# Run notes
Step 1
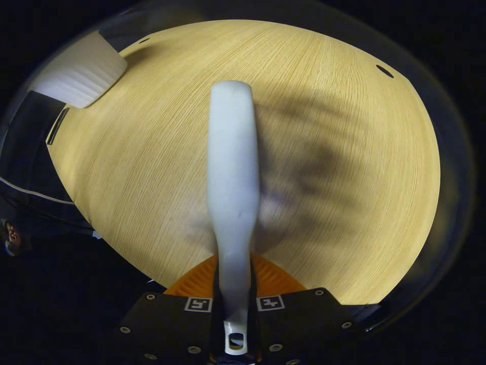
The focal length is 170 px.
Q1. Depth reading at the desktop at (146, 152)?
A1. 164 mm

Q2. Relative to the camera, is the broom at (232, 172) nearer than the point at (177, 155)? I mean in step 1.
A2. yes

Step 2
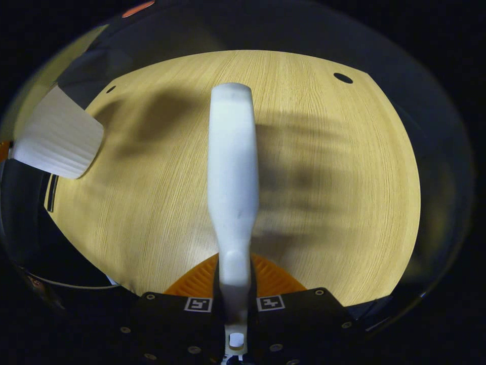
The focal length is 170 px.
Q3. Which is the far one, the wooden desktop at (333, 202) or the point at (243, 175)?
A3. the wooden desktop at (333, 202)

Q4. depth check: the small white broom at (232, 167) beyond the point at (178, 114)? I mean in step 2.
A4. no

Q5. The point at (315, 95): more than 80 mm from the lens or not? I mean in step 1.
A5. yes

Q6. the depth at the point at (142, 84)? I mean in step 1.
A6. 178 mm

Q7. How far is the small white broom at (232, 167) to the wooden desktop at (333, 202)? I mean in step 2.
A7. 136 mm

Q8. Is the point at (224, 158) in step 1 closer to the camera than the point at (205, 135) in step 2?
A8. yes

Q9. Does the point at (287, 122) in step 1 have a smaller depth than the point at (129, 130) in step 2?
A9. yes

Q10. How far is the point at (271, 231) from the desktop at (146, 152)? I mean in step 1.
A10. 163 mm

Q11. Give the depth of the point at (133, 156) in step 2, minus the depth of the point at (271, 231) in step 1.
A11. 78 mm

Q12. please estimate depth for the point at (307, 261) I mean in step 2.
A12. 155 mm

